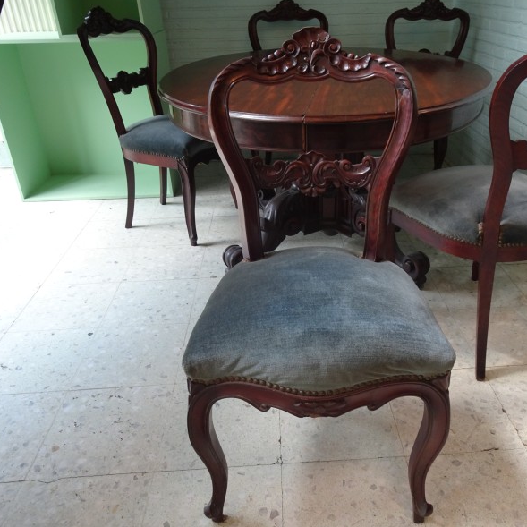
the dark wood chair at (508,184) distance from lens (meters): 1.5
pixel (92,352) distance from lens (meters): 1.9
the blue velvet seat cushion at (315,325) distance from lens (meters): 1.2
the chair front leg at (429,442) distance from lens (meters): 1.3
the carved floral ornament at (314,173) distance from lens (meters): 1.4
